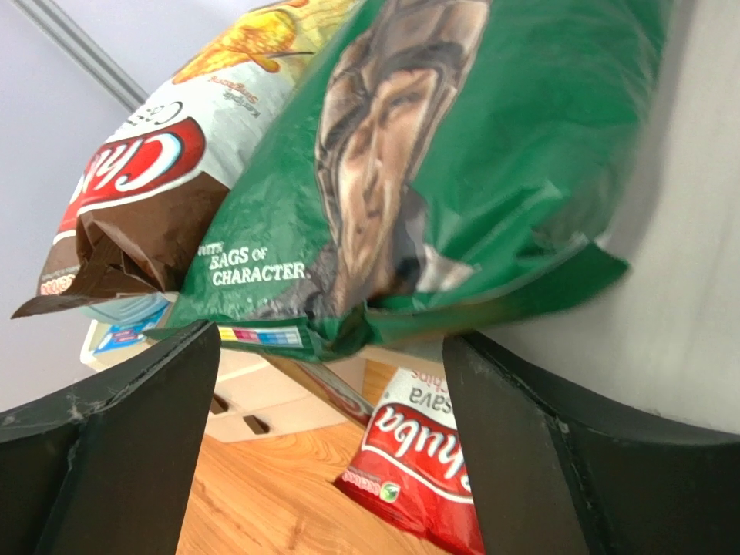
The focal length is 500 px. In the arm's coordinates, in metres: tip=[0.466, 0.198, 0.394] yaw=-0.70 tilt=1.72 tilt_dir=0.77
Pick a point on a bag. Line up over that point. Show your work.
Bag: pixel (164, 168)
Going straight down, the gripper lands at: (328, 332)
Error right in the picture ≈ -0.063 m
Error up in the picture ≈ 0.104 m
Picture right, in the arm's axes = (cos(yaw), sin(yaw)) = (cos(-0.70), sin(-0.70)) = (0.765, -0.644)
Picture up, in the arm's axes = (-sin(yaw), cos(yaw)) = (0.644, 0.765)
Move = error right * picture right + error up * picture up = -0.063 * (0.765, -0.644) + 0.104 * (0.644, 0.765) = (0.019, 0.120) m
Target = tip + move = (0.466, 0.198) + (0.019, 0.120) = (0.485, 0.318) m
Length of the move = sqrt(0.019^2 + 0.120^2) = 0.121 m
Lined up before the move (within 0.02 m)? 0.121 >= 0.02, so no
